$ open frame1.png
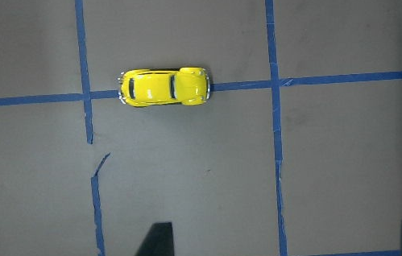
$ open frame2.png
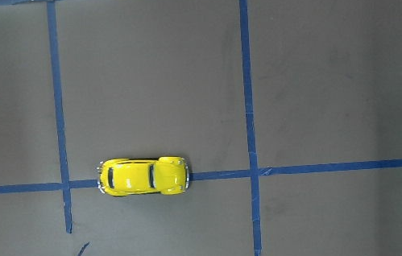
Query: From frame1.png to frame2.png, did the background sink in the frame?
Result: Yes.
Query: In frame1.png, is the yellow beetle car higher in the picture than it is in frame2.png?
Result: Yes.
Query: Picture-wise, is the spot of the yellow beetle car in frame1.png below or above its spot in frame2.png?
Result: Above.
